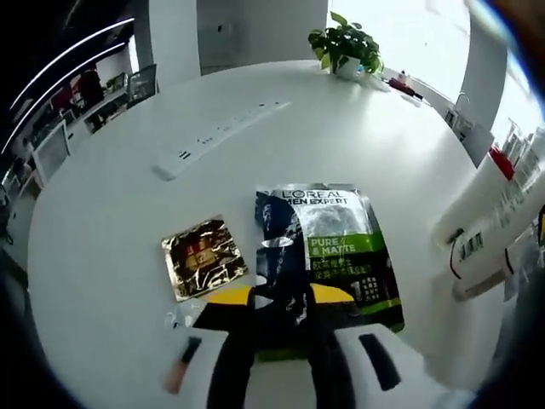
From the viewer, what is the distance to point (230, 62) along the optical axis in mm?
2192

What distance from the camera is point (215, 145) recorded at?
234mm

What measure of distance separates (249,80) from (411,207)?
1.959 feet

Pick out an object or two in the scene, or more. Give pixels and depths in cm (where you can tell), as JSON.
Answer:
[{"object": "gold foil packet", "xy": [203, 256], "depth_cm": 13.3}, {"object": "white table", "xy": [111, 221]}]

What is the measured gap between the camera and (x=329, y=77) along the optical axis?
25.22 inches

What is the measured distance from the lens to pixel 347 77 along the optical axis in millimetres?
632

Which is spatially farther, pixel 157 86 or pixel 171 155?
pixel 157 86

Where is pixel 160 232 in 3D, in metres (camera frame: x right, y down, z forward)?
(-0.111, 0.026, 0.147)

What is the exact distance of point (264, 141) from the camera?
9.39 inches

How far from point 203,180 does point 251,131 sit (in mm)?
116

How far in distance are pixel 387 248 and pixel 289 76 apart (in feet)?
2.29

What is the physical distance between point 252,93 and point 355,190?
0.37 m

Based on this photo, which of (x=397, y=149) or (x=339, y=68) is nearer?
(x=397, y=149)

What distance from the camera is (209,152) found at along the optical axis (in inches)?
8.80

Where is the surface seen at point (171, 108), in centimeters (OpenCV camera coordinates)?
(-26.8, -24.6, 35.7)

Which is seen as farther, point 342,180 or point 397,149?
point 397,149

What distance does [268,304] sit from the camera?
102mm

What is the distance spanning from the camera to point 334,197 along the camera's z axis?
0.584ft
